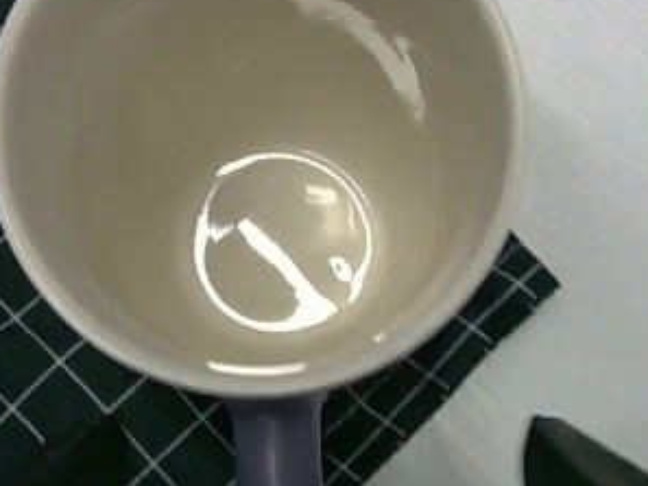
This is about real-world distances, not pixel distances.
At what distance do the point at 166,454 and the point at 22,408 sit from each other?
0.04m

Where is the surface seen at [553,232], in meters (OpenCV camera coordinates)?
(0.061, -0.003, 0.230)

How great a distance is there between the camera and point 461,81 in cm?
13.9

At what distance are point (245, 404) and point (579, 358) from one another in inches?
4.78

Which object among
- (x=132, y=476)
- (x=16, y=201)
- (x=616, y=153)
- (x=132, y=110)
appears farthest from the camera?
(x=616, y=153)

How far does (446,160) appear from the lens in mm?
145

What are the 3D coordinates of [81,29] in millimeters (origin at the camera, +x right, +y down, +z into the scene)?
(-38, -33, 136)

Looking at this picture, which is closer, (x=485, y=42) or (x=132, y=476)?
(x=485, y=42)

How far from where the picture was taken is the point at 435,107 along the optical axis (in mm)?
146

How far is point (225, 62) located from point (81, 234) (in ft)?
0.15

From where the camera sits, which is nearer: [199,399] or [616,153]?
[199,399]

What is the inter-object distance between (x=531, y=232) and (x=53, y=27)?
140 millimetres

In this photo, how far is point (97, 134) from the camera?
14.2cm

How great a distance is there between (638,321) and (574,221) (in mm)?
31

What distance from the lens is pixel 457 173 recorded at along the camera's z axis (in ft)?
0.47

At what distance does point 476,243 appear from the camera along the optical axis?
127 millimetres

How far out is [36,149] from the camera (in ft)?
0.42

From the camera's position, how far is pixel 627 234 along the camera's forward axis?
0.23 m

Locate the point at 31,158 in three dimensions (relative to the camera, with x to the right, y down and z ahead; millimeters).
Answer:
(-43, -12, 128)

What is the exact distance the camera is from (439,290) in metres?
0.13

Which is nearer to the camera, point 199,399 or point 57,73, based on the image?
point 57,73

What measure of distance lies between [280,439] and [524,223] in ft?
0.40

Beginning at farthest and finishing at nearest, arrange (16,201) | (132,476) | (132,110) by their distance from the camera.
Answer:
(132,476) → (132,110) → (16,201)
